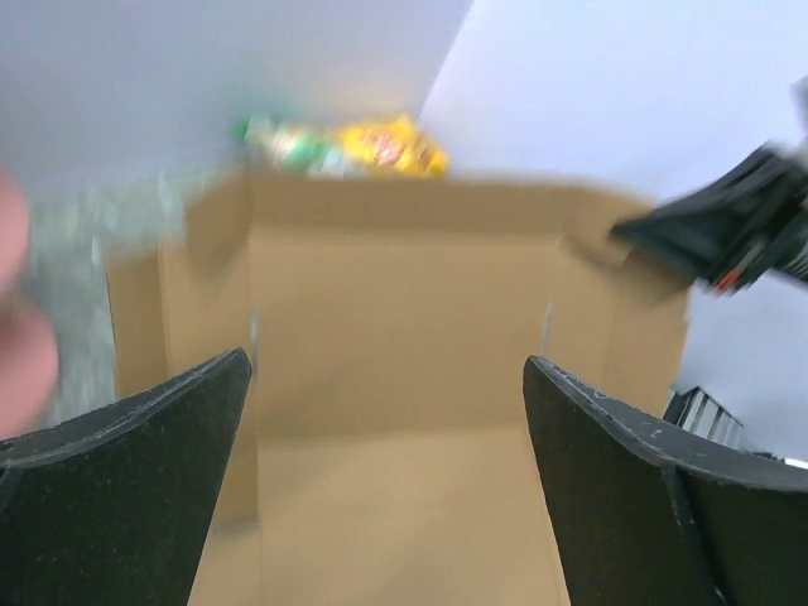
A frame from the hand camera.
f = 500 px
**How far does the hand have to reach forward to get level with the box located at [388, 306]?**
For the fingertips to be even with the box located at [388, 306], the arm must advance 7.2 in.

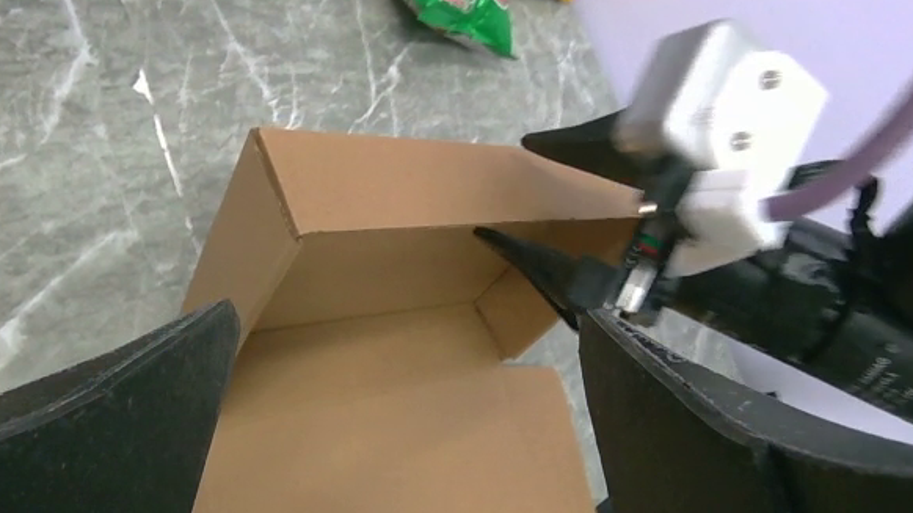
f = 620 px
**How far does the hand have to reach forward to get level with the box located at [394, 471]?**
For the fingertips to be even with the box located at [394, 471], the arm must advance 2.6 in.

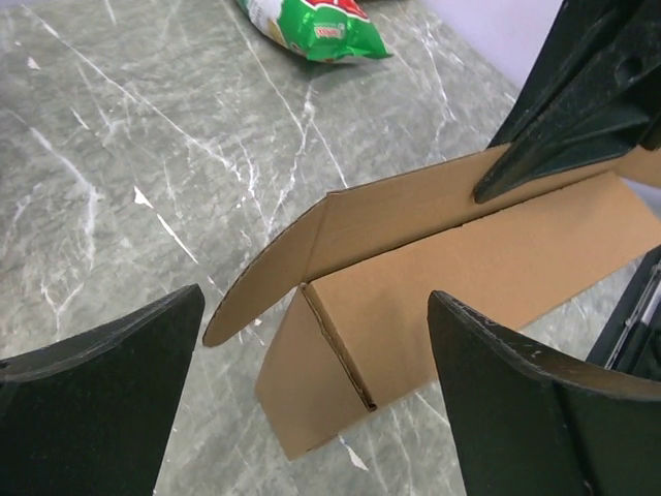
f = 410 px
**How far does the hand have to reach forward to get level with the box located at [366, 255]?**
For the fingertips to be even with the box located at [366, 255], the arm must advance 1.4 in.

